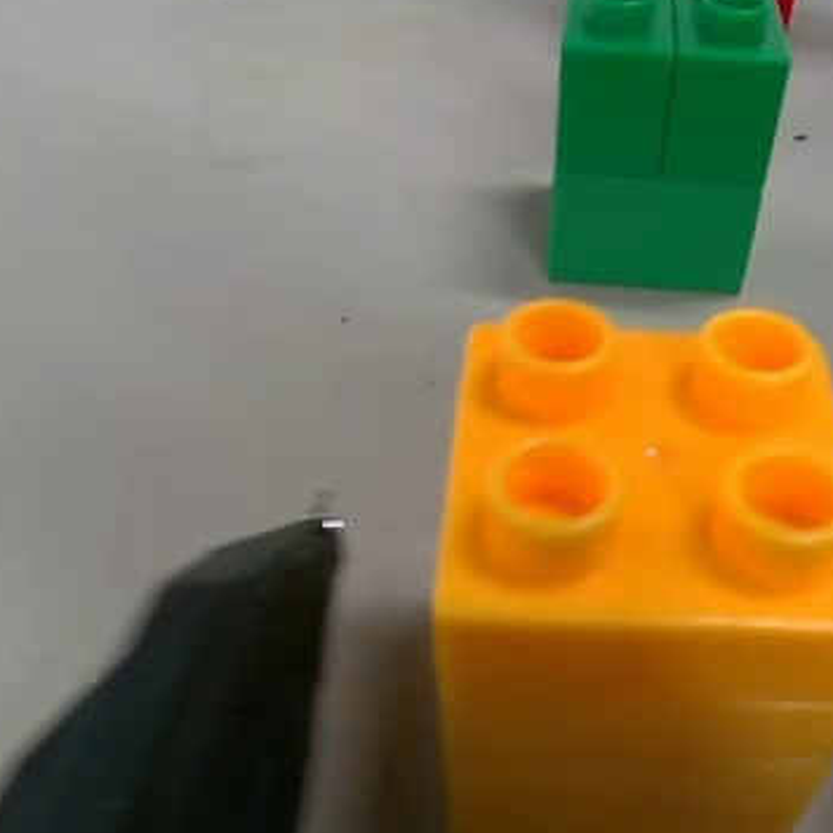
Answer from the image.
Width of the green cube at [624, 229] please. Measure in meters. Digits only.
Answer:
0.015
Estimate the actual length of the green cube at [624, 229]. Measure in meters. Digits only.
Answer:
0.030
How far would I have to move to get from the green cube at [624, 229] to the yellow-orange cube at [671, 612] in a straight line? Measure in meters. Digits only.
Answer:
0.087
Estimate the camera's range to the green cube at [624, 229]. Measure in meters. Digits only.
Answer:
0.137
